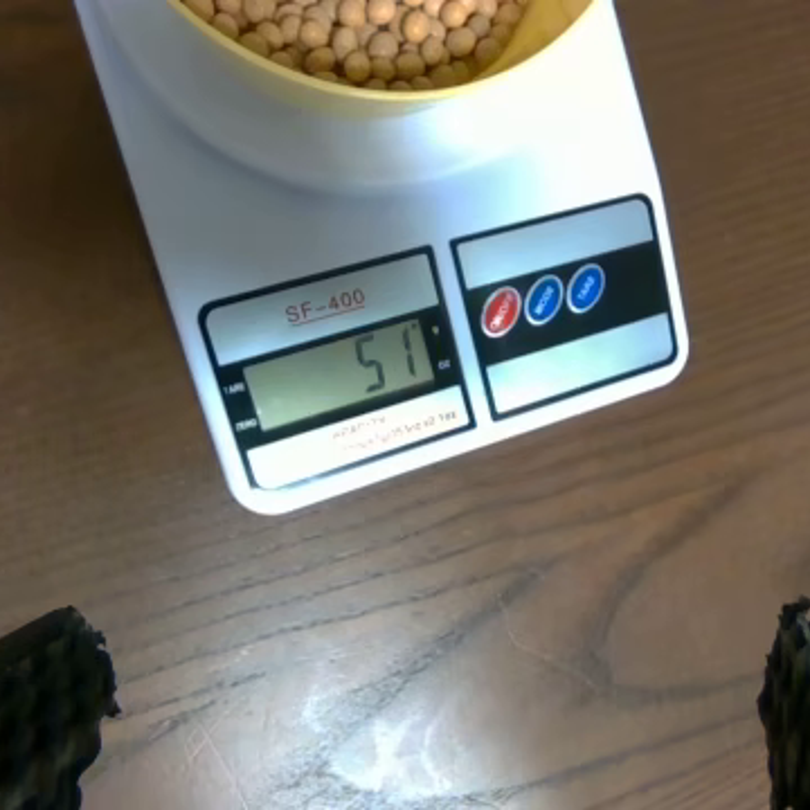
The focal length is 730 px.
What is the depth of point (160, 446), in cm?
21.2
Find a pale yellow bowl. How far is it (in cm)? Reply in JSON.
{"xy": [298, 88], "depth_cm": 14.7}
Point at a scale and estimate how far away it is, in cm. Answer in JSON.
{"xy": [419, 266], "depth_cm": 20.9}
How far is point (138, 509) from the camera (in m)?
0.211
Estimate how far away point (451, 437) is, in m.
0.219
